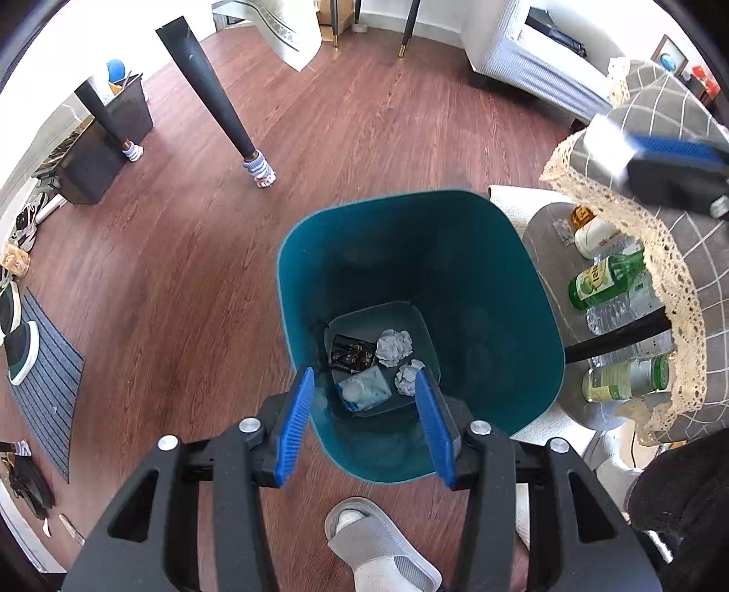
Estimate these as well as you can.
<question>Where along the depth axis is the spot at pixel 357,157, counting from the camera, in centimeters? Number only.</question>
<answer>61.3</answer>
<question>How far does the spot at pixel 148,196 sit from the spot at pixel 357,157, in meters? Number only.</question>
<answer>0.561</answer>
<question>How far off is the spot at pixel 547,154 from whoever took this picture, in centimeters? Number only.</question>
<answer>72.4</answer>
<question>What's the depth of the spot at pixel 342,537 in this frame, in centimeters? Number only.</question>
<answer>34.0</answer>
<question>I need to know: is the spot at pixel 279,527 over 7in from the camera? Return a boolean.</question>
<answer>true</answer>
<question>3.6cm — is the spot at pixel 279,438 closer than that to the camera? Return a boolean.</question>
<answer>false</answer>
